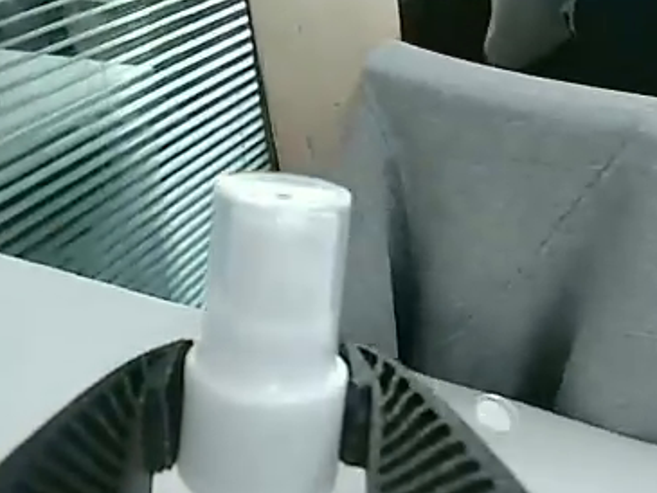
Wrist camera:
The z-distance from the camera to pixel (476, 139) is 49.5 centimeters.
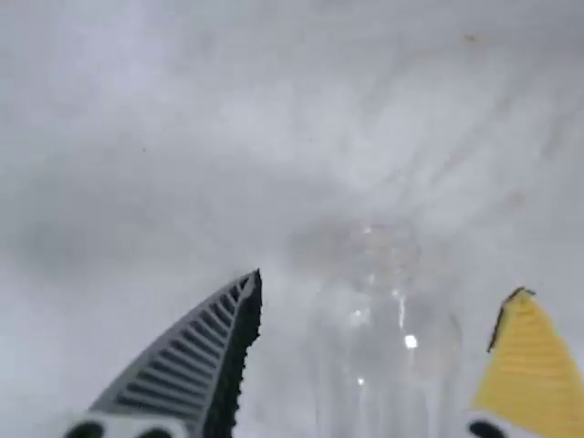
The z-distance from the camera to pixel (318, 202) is 12.6 centimeters.
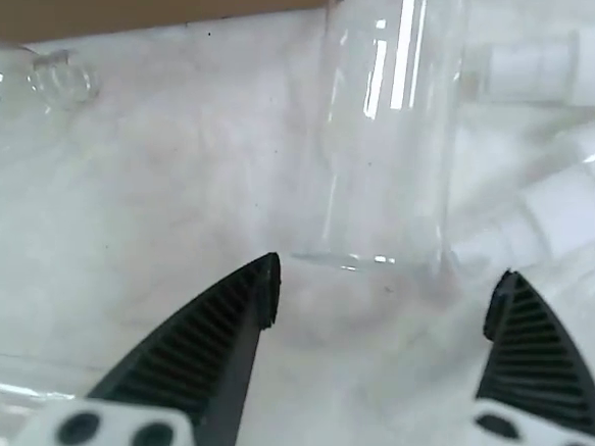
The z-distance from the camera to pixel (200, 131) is 18.2 centimeters.
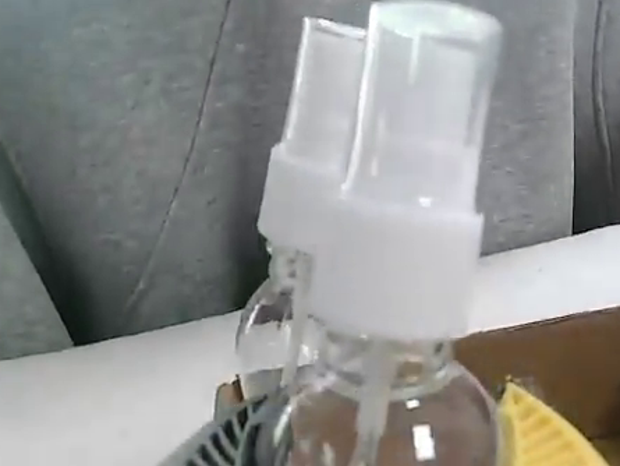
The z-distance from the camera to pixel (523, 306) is 30.2 centimeters.
